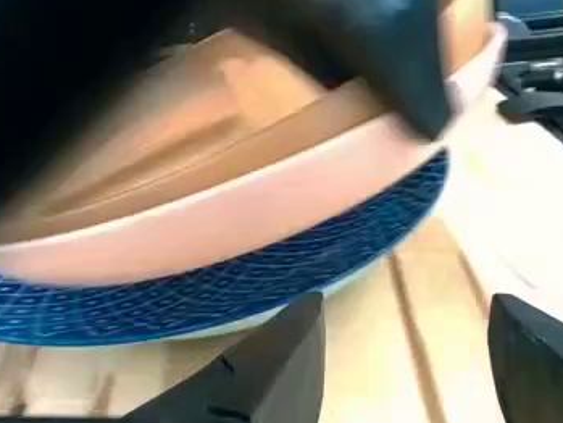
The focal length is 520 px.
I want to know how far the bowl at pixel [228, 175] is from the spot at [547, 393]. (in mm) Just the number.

72

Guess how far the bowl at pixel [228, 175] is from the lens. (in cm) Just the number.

11.1

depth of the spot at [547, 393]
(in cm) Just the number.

7.2

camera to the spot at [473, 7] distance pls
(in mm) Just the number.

119

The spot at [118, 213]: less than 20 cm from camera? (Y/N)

Y

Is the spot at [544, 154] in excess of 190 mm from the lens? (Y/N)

Y

